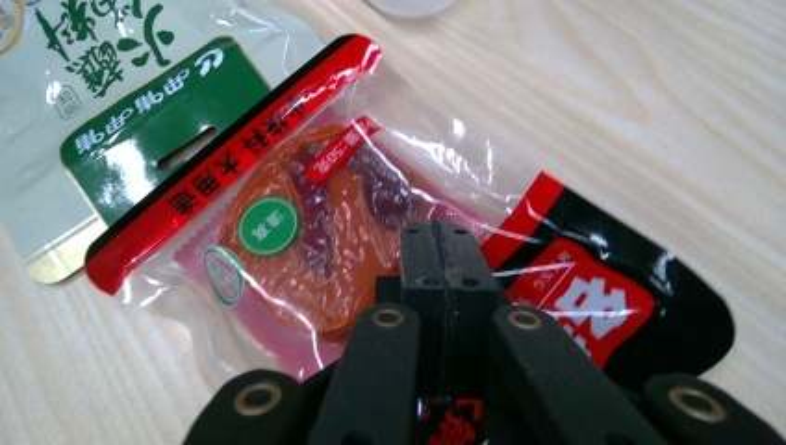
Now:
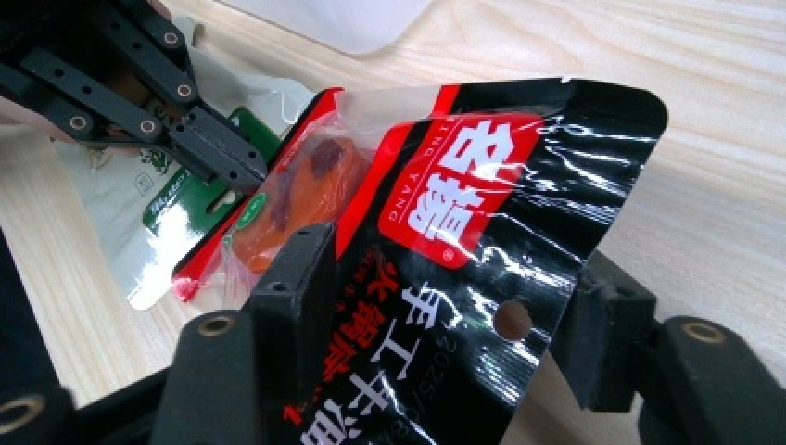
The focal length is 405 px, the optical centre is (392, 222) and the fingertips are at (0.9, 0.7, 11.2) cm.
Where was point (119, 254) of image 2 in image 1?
[19, 197]
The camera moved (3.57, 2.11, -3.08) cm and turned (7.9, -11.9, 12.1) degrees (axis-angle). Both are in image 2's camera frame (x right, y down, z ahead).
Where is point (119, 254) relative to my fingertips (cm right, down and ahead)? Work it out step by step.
Same point in image 1: (19, 197)
Lens distortion: small
Corrected for the turn = (19, 197) rotated by (-7.9, 11.9, -12.1) degrees = (155, 313)
Shift in y = 313 - 254 = 59 px
Pixels from centre = 313 - 222 = 91 px
Depth = (focal length * move down - pixels from centre * move ahead) / shift = (405 * 2.11 - 91 * (-3.08)) / 59 = (854.55 - (-280.28)) / 59 = 1134.83 / 59 = 19.2 cm
Right of the camera ~ -13.1 cm
Down from the camera ~ 1.6 cm
Offset = (right, down, depth) - fingertips = (-13.1, 1.6, 19.2) - (0.9, 0.7, 11.2) = (-14.0, 0.9, 8.0) cm
Between the fingers? no
